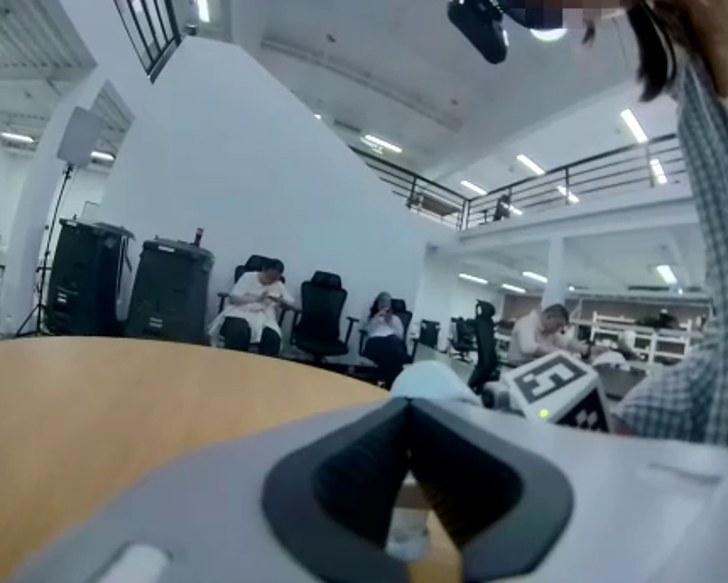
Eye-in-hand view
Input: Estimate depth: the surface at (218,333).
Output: Looks like 75.1 inches.
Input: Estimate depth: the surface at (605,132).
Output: Looks like 121.9 inches.
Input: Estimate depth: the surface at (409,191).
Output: Looks like 187.1 inches.
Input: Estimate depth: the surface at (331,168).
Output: Looks like 104.4 inches.
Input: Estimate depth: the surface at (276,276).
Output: Looks like 86.8 inches.
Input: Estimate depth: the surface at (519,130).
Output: Looks like 139.6 inches.
